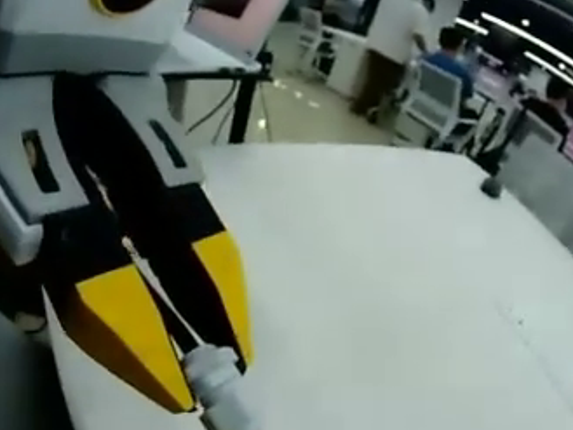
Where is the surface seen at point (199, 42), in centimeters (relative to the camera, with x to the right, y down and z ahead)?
(-15.7, -34.4, 65.1)

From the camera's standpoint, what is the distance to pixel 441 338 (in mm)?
405

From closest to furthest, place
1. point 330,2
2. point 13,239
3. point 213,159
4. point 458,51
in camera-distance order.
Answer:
point 13,239
point 213,159
point 458,51
point 330,2

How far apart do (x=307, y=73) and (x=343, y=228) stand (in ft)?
13.87

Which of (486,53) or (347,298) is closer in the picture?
(347,298)

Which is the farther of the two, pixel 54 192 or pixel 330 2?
pixel 330 2

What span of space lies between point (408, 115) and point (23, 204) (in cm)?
322.9

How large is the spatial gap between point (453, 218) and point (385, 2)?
3.42 m

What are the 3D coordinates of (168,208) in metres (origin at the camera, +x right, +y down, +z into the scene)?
(-0.041, -0.003, 0.124)

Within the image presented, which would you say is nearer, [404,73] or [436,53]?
[436,53]

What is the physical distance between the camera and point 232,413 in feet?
0.32

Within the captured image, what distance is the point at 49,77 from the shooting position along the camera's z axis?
10.4 cm

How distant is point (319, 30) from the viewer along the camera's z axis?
3.79 m

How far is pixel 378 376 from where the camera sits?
13.08 inches

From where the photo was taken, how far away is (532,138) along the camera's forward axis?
1067mm

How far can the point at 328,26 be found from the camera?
4.16 metres

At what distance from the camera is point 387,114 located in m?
3.63

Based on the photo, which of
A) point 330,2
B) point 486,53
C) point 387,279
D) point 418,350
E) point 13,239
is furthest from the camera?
point 330,2

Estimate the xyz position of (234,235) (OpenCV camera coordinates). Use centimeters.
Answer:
(-6.3, 2.5, 44.3)

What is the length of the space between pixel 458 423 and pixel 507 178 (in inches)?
40.53

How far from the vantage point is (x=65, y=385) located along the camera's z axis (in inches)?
9.13

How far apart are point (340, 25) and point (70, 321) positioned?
228.50 inches

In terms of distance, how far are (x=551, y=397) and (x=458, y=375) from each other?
19.3 cm
